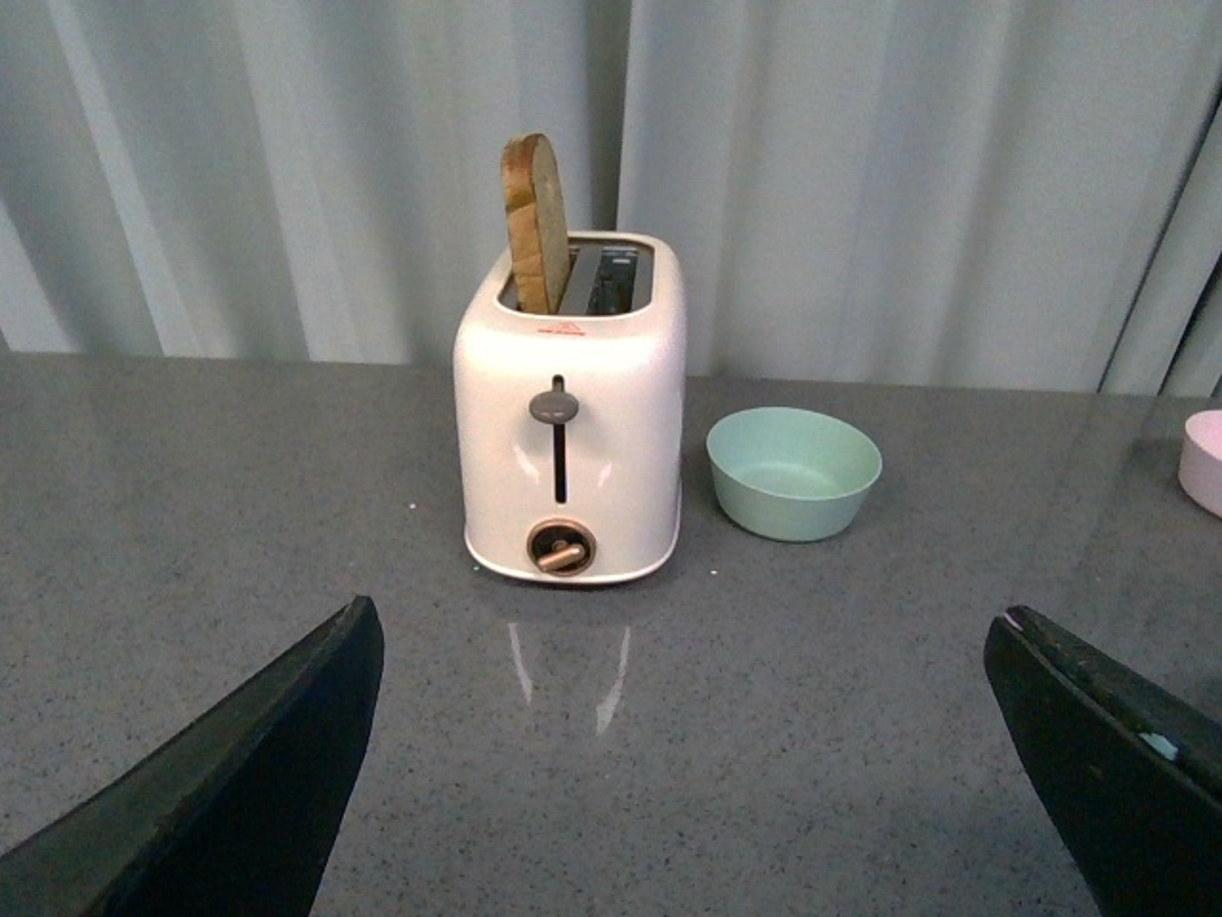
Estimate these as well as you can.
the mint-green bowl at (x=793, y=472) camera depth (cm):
58
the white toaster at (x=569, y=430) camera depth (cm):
40
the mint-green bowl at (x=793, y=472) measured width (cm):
11
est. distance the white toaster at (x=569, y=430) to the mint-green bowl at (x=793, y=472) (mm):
244
